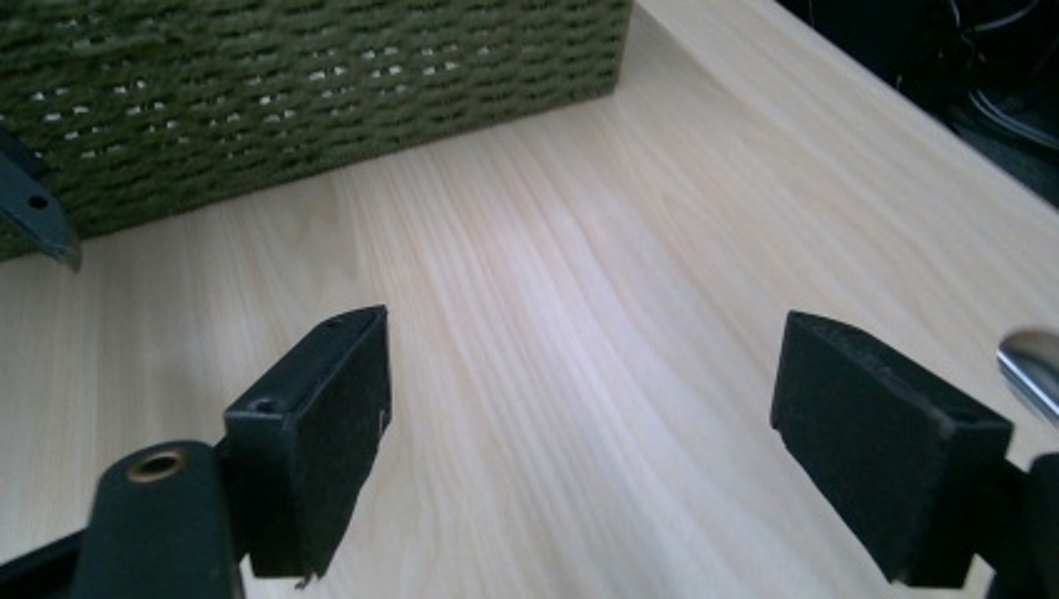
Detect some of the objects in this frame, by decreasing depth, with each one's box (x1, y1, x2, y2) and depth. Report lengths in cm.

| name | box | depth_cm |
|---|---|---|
| shiny metal object | [997, 329, 1059, 427] | 23.1 |
| green woven basket | [0, 0, 632, 237] | 22.7 |
| black plastic part | [772, 312, 1012, 589] | 8.3 |
| black plastic part | [217, 307, 390, 579] | 7.5 |
| black plastic part | [72, 442, 242, 599] | 6.1 |

